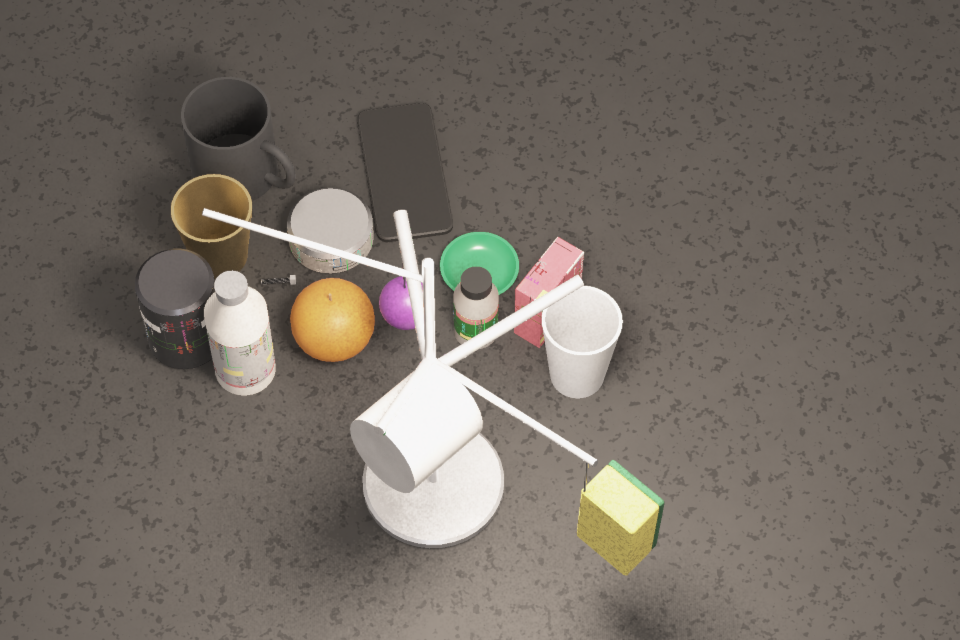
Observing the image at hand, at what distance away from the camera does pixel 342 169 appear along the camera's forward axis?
89.64 inches

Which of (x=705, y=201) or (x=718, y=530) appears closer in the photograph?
(x=718, y=530)

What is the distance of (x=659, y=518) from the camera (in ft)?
6.080

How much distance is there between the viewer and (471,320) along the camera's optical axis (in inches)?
83.60

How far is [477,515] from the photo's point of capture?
6.775 ft

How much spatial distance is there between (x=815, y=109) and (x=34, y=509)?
89.6 cm

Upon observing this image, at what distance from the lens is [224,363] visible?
2.096 metres

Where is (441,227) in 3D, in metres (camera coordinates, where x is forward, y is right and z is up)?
(2.232, -0.039, 0.093)

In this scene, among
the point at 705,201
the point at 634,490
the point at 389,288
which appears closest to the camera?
the point at 634,490

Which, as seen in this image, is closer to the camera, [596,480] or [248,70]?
[596,480]

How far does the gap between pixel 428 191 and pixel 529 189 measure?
0.103 meters

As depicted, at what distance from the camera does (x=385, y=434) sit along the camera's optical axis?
6.004 ft

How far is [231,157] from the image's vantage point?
218.2 centimetres

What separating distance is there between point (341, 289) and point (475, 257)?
0.543 ft

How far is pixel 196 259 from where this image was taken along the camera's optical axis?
2.091 m

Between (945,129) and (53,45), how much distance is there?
941 mm

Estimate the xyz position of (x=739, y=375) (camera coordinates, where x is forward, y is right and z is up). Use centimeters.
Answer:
(215.8, 25.2, -5.4)
